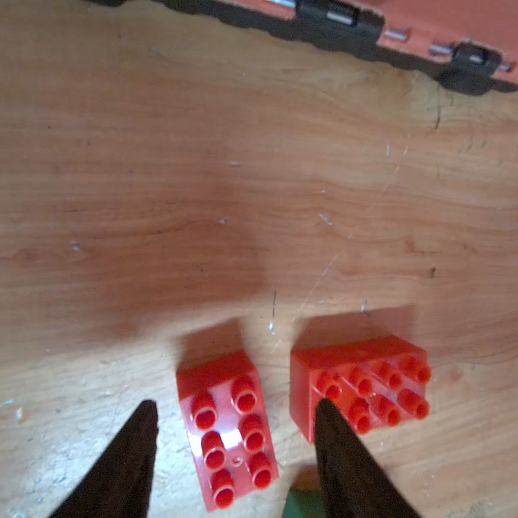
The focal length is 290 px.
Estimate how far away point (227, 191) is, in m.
0.125
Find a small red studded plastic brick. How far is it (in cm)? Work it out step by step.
Location: (220, 394)
Opposite edges: (188, 440), (267, 421)
Size in pixels = sqrt((267 - 188)**2 + (440 - 421)**2) = 81 px
Real size ~ 3.2 cm
Distance = focal length * real size / size in pixels = 290 * 3.2 / 81 = 11.5 cm
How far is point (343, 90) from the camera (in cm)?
13.5
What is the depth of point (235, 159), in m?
0.124
